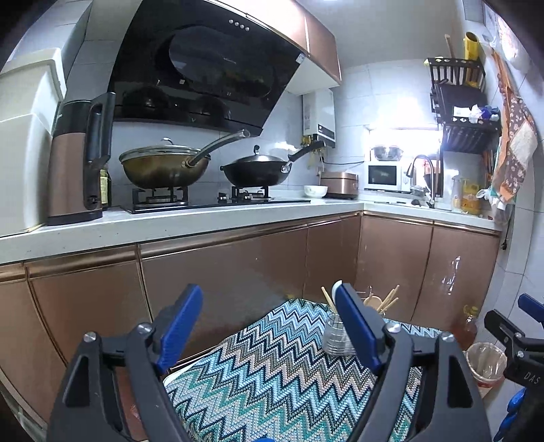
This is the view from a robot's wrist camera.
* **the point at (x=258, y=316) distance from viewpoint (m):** 0.62
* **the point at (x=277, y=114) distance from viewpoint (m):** 1.34
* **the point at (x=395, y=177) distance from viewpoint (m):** 1.40
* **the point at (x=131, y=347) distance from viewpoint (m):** 0.06
